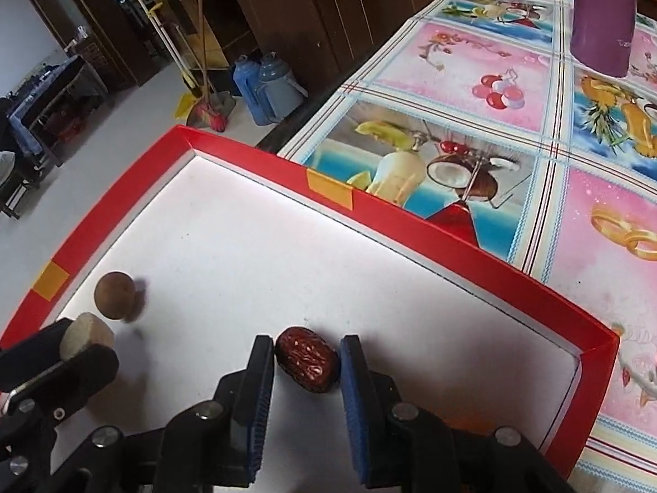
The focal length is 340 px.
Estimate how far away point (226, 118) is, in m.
1.747
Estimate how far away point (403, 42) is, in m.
0.242
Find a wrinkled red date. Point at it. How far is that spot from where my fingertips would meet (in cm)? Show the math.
Where the fingertips would meet: at (306, 356), depth ≈ 12.9 cm
Wrinkled red date: at (308, 360), depth ≈ 11.8 cm
Forward = object depth - fingertip depth = 11.8 - 12.9 = -1.1 cm
Right of the fingertips ≈ 0.0 cm
Down from the fingertips ≈ -0.2 cm
Straight-line distance = √(forward² + right² + down²) = √((-1.1)² + 0.0² + (-0.2)²) = 1.1 cm
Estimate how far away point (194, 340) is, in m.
0.149
